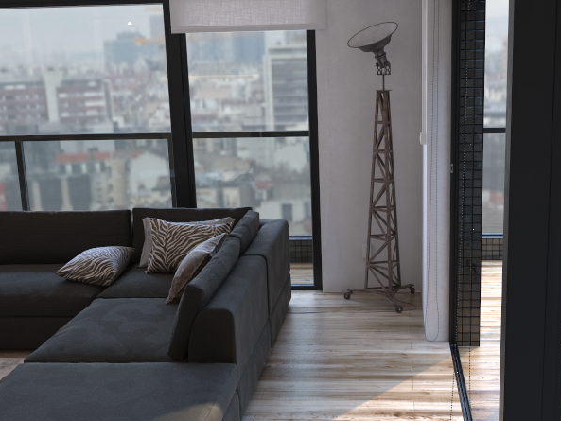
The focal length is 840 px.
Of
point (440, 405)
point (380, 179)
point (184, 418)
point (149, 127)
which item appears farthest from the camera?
point (149, 127)

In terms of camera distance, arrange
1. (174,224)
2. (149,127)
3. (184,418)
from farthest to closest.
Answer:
(149,127), (174,224), (184,418)

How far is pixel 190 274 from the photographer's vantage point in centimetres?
448

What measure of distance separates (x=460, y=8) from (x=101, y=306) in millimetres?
2461

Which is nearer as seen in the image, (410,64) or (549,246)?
(549,246)

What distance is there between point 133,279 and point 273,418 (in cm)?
146

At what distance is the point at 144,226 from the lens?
5365 millimetres

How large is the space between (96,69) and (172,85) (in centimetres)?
54

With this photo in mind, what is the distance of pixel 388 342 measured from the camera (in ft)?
15.9

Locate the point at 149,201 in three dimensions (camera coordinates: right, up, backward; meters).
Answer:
(-0.92, 0.06, -6.00)

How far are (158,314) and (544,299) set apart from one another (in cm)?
259

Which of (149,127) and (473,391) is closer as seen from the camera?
(473,391)

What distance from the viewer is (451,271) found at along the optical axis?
4690 mm

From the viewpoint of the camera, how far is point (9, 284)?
499cm

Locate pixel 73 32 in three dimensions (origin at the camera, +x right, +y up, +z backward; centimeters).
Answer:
(-140, 120, -584)

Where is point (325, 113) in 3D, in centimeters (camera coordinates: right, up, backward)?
(31, 65, -563)

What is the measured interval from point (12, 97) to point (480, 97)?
10.8 ft

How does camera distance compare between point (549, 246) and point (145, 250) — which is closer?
point (549, 246)

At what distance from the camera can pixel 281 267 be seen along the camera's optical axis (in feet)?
16.9

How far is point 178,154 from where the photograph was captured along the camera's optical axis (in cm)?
588

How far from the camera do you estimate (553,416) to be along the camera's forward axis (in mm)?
2141

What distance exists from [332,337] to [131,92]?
225 cm

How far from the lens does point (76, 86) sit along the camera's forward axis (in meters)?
5.91
